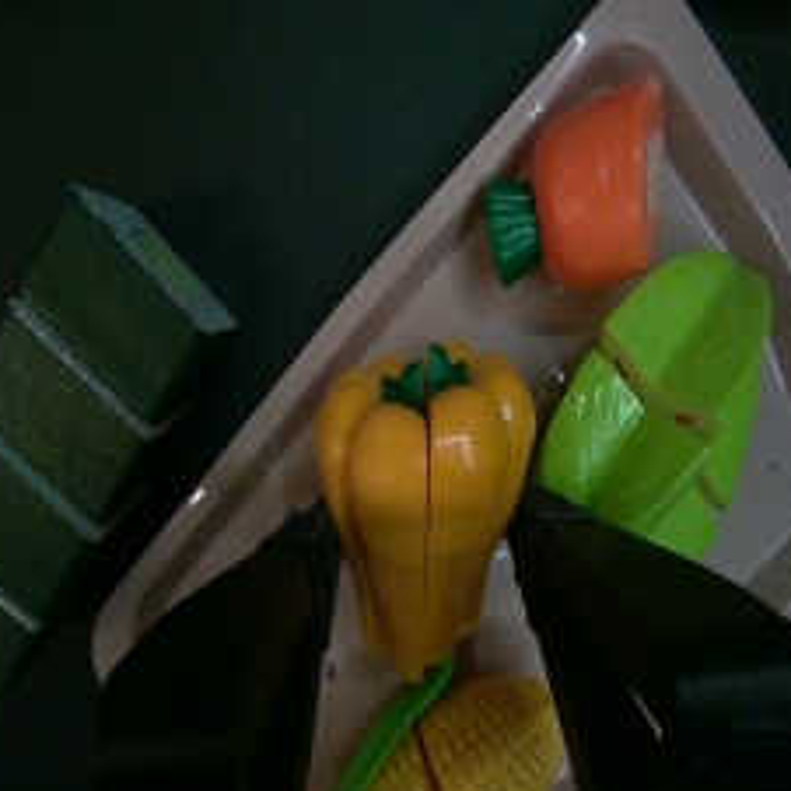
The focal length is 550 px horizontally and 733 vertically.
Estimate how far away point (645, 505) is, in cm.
12.2
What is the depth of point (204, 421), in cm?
14.8
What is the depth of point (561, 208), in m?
0.12
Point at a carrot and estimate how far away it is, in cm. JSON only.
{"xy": [593, 187], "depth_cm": 11.9}
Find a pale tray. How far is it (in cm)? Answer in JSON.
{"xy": [698, 89], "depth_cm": 13.8}
